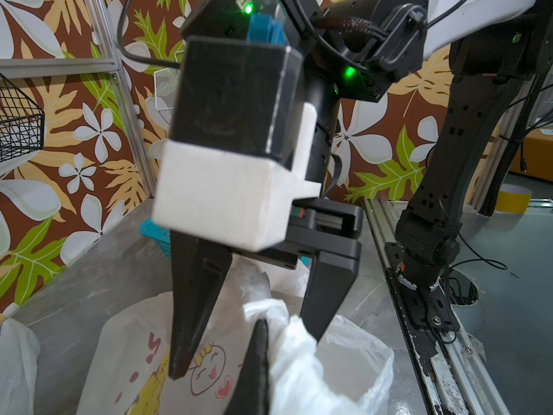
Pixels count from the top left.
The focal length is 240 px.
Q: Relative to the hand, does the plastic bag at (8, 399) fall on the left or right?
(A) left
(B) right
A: A
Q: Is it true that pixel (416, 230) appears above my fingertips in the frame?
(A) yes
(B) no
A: A
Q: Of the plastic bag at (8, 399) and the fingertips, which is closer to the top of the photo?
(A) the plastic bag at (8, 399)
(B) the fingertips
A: B
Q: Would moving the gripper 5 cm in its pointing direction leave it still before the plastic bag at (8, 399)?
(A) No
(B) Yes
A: B
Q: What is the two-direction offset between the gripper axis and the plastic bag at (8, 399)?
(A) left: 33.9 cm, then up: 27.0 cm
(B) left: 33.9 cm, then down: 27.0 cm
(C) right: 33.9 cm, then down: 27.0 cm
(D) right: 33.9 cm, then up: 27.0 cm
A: B
